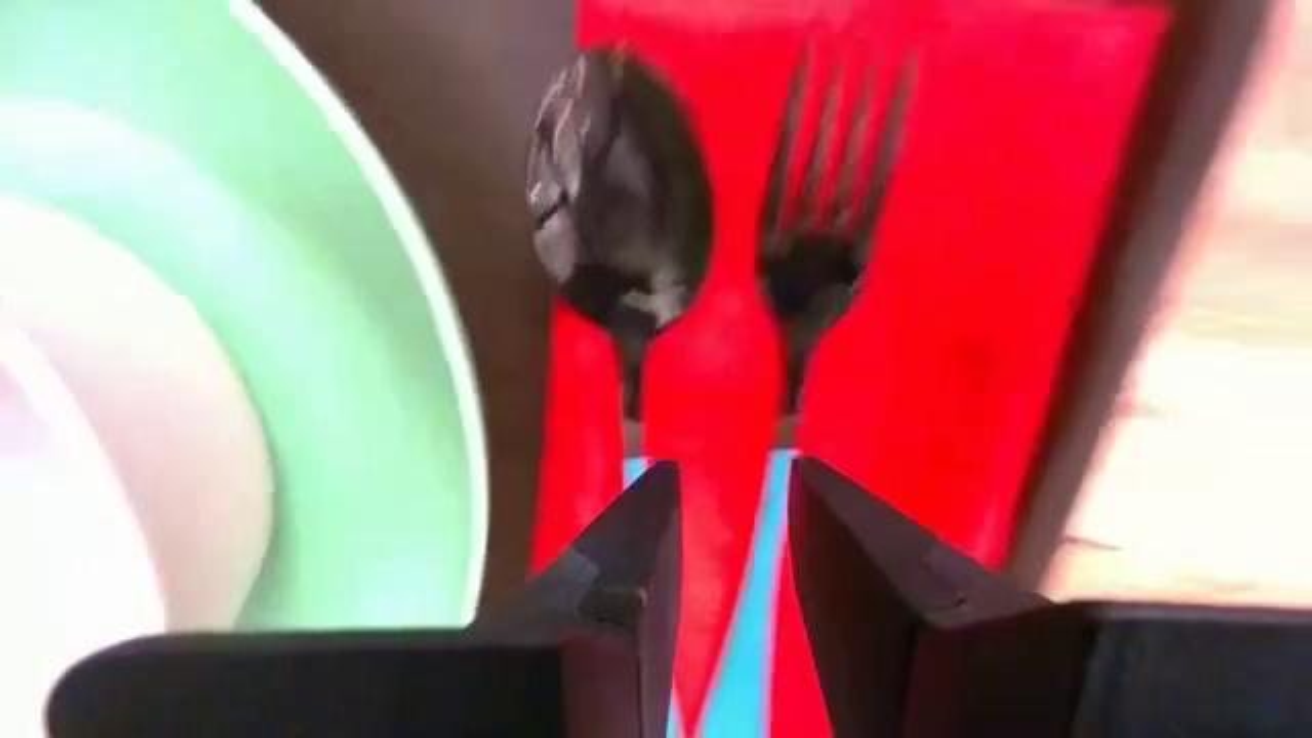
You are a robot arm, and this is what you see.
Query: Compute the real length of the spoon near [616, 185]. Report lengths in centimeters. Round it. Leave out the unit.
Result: 9
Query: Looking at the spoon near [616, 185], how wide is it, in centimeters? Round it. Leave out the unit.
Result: 4
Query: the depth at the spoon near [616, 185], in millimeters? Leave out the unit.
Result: 138
